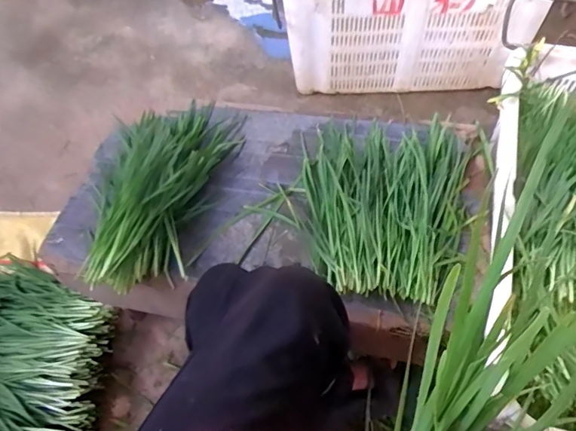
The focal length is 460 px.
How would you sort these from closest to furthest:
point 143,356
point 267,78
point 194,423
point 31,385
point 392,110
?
point 194,423 → point 31,385 → point 143,356 → point 392,110 → point 267,78

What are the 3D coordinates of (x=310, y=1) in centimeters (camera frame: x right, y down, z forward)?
(5.6, -52.4, 111.9)

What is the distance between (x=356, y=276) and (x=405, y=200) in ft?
0.568

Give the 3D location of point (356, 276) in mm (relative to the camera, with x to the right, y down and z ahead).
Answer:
(99, 87, 659)

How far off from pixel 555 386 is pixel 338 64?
3.234ft

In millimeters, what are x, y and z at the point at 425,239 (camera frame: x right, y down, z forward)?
(208, 37, 694)

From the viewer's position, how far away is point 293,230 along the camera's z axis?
75.6 centimetres

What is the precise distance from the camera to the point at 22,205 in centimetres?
126.0

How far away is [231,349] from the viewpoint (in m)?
0.428

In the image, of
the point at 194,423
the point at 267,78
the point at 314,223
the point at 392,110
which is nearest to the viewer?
the point at 194,423

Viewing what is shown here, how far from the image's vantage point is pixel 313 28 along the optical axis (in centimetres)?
118.6

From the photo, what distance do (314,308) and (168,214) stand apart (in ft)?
1.240

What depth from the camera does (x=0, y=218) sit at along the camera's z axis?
3.941ft

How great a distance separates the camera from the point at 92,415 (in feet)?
2.749

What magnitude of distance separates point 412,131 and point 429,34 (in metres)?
0.468

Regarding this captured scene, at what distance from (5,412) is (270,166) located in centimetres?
64.6

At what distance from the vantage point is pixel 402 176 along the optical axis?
2.545 feet

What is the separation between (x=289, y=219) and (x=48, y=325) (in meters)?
0.535

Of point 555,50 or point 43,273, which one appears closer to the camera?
point 555,50

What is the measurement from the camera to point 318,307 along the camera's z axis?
17.77 inches

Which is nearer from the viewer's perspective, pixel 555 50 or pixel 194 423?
pixel 194 423

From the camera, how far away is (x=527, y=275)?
61.9 centimetres

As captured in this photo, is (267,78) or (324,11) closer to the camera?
(324,11)
